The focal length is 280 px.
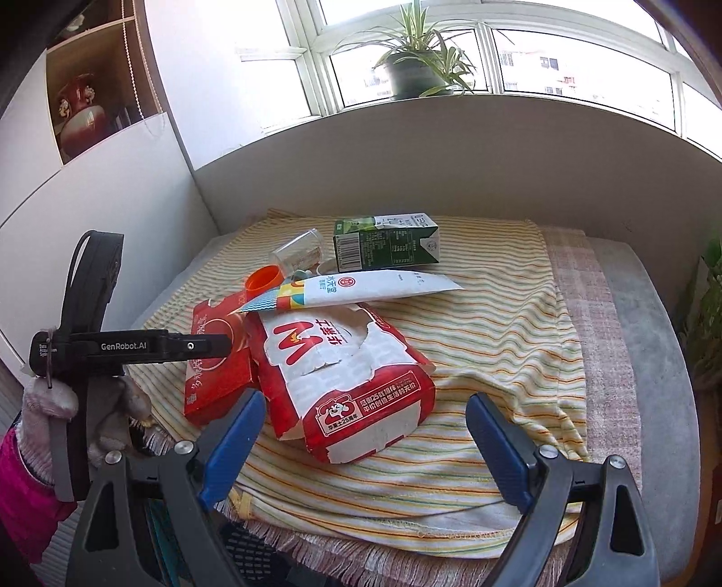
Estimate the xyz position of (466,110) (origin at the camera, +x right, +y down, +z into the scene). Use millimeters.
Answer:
(146, -282, 294)

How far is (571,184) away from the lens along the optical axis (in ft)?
0.948

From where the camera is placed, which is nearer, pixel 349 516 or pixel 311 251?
pixel 349 516

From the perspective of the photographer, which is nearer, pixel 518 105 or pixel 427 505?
pixel 427 505

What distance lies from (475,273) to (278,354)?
206mm

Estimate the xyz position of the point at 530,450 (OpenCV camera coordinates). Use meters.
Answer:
(0.052, 0.043, 0.067)

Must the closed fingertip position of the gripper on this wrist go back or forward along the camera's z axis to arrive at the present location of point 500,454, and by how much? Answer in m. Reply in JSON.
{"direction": "back", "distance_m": 0.054}

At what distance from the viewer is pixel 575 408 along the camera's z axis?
13.6 centimetres

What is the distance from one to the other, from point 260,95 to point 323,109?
0.359 metres

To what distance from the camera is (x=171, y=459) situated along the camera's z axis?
2.37 inches

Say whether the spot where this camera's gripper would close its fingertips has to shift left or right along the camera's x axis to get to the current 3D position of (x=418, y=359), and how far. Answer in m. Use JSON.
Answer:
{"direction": "right", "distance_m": 0.035}

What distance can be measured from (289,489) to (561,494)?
0.160 metres

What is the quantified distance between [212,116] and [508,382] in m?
0.909

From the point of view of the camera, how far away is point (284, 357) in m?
0.193

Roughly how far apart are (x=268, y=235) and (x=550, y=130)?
519mm

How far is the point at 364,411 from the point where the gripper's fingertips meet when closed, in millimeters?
33

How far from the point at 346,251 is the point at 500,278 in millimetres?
160

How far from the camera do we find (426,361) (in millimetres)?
179

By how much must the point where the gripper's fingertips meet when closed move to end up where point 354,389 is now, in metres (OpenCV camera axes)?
(-0.006, 0.009, 0.033)

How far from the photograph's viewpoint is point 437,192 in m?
0.396

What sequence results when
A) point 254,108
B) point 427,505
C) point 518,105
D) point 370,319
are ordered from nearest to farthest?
1. point 427,505
2. point 370,319
3. point 518,105
4. point 254,108

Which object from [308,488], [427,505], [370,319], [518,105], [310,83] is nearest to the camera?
[427,505]

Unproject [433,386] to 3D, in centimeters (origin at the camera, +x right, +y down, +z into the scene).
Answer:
(4.5, 4.6, 16.7)

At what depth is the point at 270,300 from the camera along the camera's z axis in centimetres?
23.0

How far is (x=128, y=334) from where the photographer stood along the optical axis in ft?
0.412

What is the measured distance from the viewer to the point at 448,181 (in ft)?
1.238
